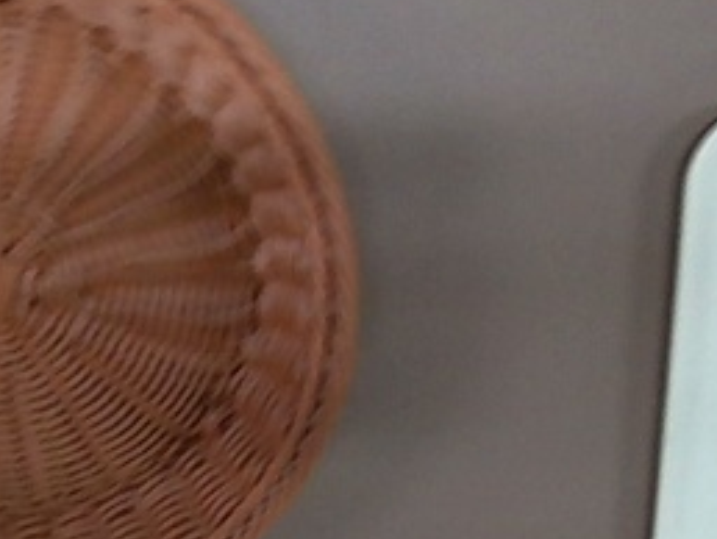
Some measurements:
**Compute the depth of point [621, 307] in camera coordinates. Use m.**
roughly 0.484 m

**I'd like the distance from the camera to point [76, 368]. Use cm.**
roughly 44.9 cm

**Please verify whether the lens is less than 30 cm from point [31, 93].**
no

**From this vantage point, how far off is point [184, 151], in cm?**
roughly 43.2 cm

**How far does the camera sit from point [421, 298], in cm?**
roughly 47.2 cm

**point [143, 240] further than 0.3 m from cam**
yes

